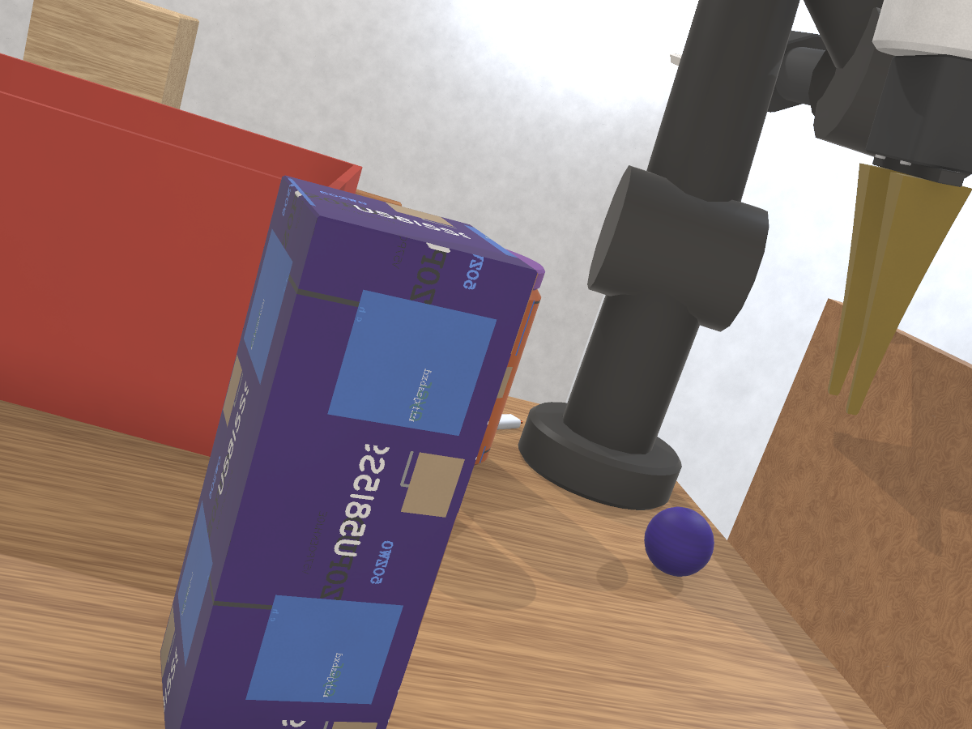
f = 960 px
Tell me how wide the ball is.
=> 1.7 inches
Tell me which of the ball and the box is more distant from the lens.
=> the ball
